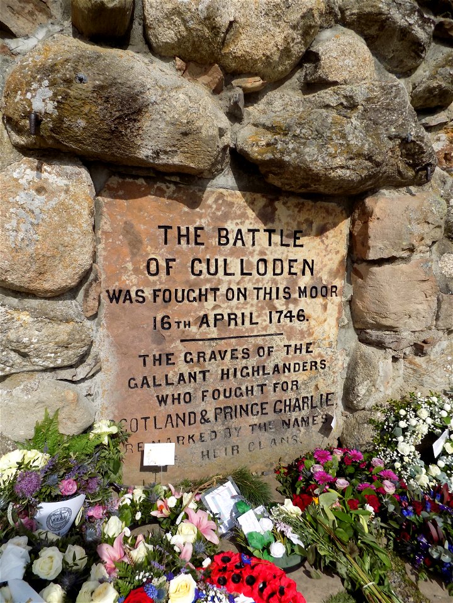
depth excess of the spot at (348, 346) over the pink lily at (112, 554) - 0.54 m.
the stone memorial plaque distance to camera - 1.40 m.
depth at the spot at (4, 512) - 1.03 m.
range to the rough granite stone at (338, 139) - 1.25 m.
